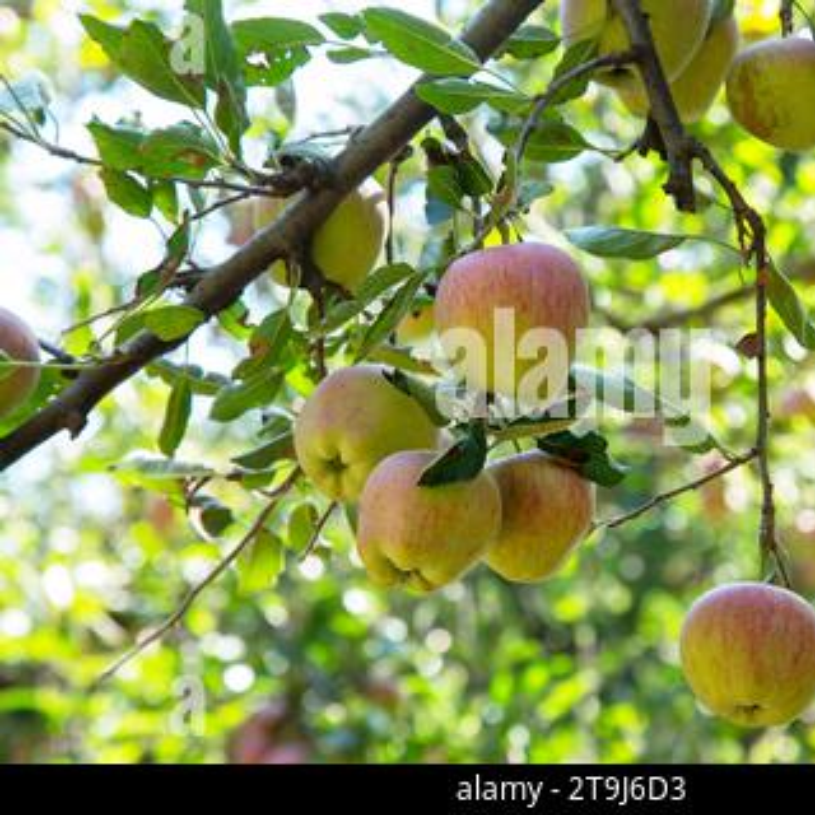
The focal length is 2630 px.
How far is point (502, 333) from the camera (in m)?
1.185
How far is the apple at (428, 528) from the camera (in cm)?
122.3
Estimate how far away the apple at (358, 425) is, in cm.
126.8
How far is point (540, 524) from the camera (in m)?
1.260
